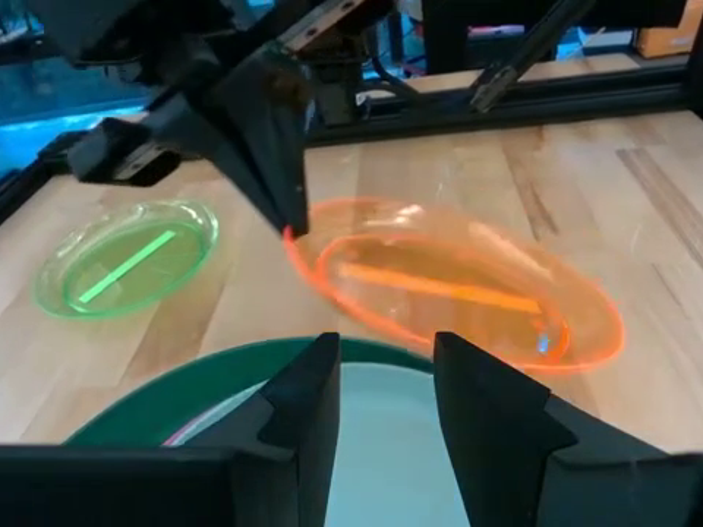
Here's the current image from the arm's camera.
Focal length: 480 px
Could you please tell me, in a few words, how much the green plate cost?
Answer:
Sorry, the photo can't show that.
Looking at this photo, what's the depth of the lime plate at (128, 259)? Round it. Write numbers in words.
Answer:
Forty-one centimetres.
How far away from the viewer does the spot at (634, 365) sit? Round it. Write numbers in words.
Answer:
Twenty-seven centimetres.
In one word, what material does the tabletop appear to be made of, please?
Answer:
Wood
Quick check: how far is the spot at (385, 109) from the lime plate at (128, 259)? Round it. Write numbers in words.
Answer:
Thirty-one centimetres.
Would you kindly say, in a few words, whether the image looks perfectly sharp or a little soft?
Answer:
It looks a little soft.
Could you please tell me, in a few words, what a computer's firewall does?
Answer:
It filters network traffic.
